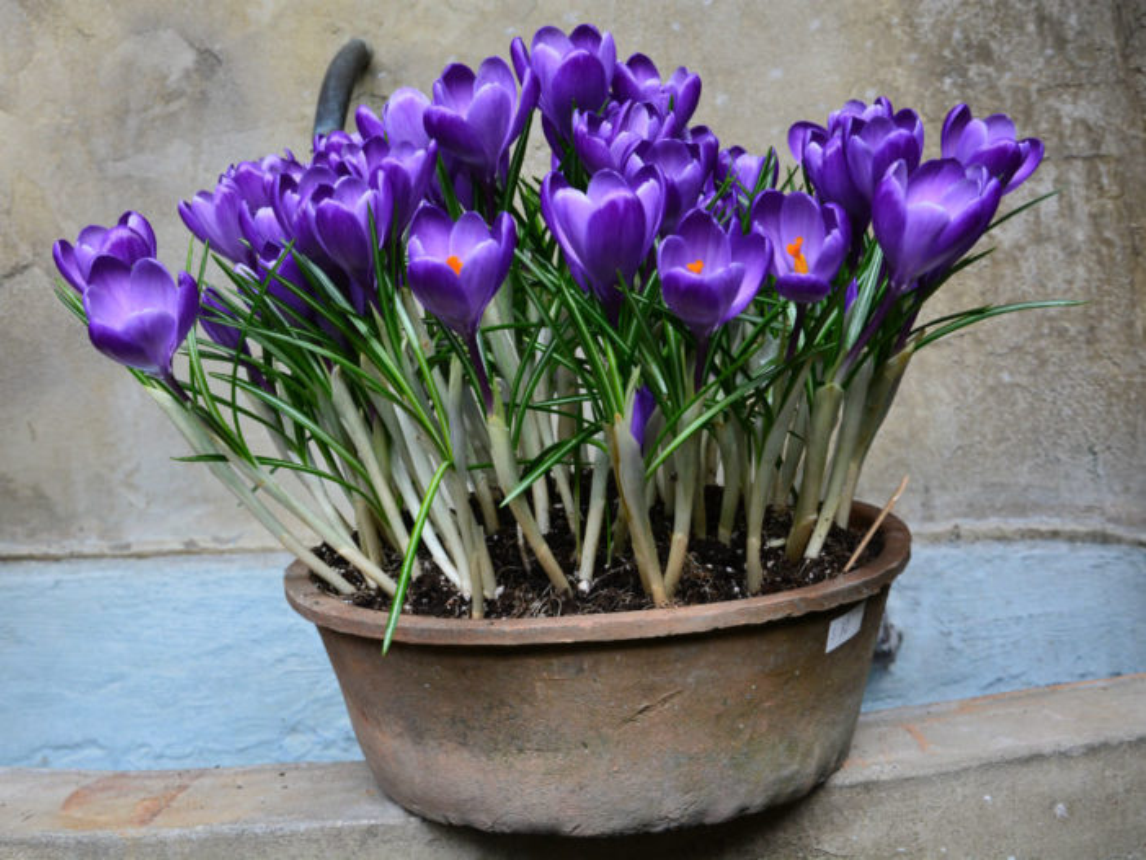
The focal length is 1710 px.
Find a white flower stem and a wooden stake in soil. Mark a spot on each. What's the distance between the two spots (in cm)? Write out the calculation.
White flower stem: pixel (766, 482), depth ≈ 74.4 cm
Wooden stake in soil: pixel (877, 524), depth ≈ 76.4 cm
Difference in the image plane ≈ 5.5 cm
Depth difference = 76.4 − 74.4 = 2.0 cm
Straight-line distance = √(difference in the image plane² + depth difference²) = √(5.5² + 2.0²) = 5.9 cm
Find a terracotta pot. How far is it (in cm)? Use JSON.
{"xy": [609, 705], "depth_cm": 70.9}
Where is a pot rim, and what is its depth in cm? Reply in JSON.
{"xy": [612, 620], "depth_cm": 69.5}
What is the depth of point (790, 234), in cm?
68.4
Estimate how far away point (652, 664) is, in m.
0.704
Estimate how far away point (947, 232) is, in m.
0.663
